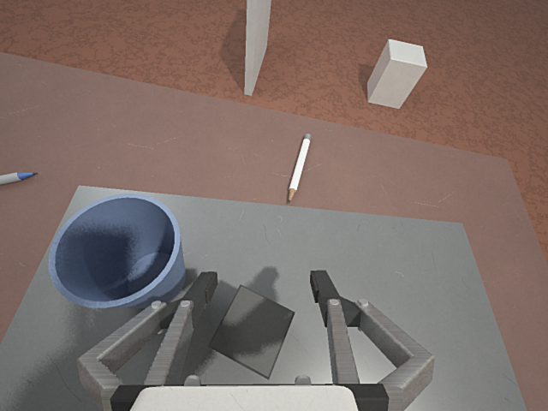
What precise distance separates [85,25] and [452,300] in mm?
2069

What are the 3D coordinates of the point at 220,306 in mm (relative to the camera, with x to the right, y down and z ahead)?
(-44, 83, 215)

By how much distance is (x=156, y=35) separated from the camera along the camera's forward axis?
1509 millimetres

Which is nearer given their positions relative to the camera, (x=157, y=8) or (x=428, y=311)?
(x=428, y=311)

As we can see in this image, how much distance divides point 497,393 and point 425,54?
214.5cm

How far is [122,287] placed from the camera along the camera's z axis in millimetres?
200

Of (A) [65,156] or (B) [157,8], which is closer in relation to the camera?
(A) [65,156]

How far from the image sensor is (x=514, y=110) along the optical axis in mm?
1587

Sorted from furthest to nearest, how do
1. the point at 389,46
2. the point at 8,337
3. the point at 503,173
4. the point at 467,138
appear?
1. the point at 467,138
2. the point at 389,46
3. the point at 503,173
4. the point at 8,337

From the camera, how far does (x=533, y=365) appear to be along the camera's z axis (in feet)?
0.732

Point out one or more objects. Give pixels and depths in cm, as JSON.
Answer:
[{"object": "block", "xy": [253, 331], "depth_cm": 17.0}, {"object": "pen", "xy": [299, 166], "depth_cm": 28.7}, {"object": "cup", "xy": [119, 253], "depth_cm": 19.7}]

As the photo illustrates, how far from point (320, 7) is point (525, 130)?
1569 millimetres

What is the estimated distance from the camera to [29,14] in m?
1.461

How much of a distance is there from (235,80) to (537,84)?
2.034 meters

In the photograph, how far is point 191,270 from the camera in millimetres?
226

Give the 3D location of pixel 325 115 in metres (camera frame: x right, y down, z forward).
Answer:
(0.271, -0.472, 1.357)

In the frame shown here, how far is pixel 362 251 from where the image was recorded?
0.834 feet

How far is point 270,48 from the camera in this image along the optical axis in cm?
158.6
